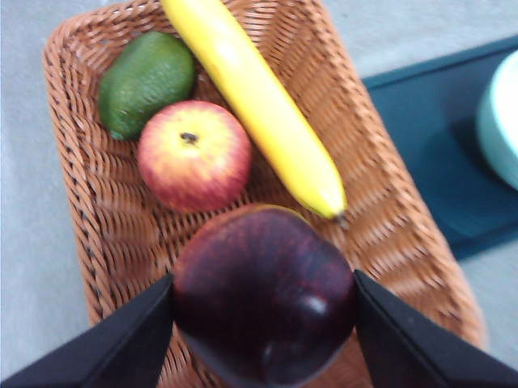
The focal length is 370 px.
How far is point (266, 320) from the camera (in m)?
0.097
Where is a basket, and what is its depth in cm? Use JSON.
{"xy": [405, 234], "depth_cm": 22.2}
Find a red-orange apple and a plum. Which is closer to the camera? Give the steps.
Red-orange apple: at (195, 153), depth ≈ 21.1 cm
Plum: at (264, 300), depth ≈ 9.8 cm
Depths: 9.8 < 21.1
Closer to the camera: plum
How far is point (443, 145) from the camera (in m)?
0.299
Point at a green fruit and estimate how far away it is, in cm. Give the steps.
Position in the image: (146, 82)
Opposite edges: (100, 115), (187, 48)
Size in pixels = √((187 − 100)² + (115 − 48)²) = 110 px
Physical size ≈ 7.6 cm
Depth = focal length × physical size ÷ size in pixels = 370 × 7.6 ÷ 110 = 25.6 cm
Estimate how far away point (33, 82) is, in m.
0.316
